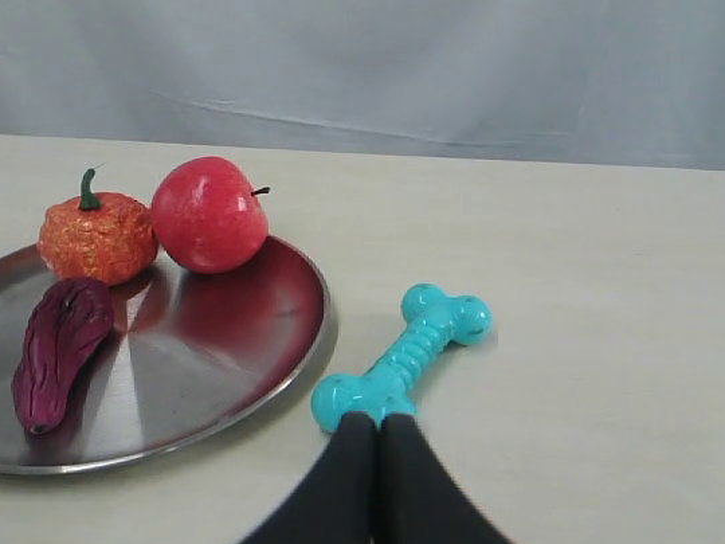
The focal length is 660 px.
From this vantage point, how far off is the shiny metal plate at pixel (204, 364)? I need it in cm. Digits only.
40.7
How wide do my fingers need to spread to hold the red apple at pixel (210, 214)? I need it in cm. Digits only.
8.0
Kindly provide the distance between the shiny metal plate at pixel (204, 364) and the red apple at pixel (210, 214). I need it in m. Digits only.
0.108
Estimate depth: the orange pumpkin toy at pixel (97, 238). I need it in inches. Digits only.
17.9
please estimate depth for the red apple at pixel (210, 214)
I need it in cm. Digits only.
45.2
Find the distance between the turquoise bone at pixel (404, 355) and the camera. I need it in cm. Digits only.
37.6
